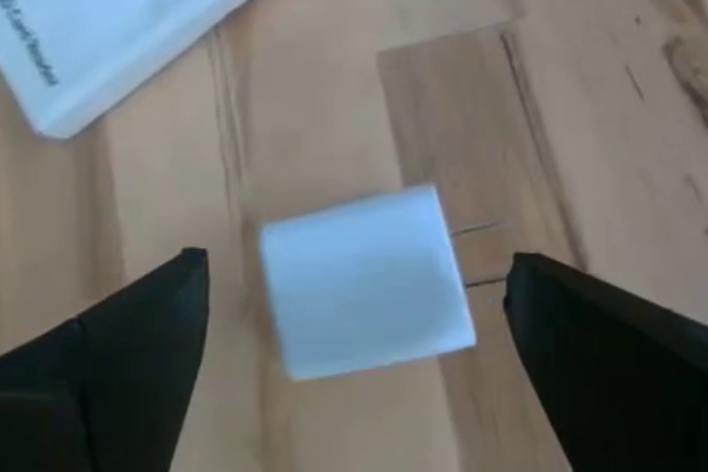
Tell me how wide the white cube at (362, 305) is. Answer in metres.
around 0.045 m
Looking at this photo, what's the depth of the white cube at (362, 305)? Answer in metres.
around 0.123 m
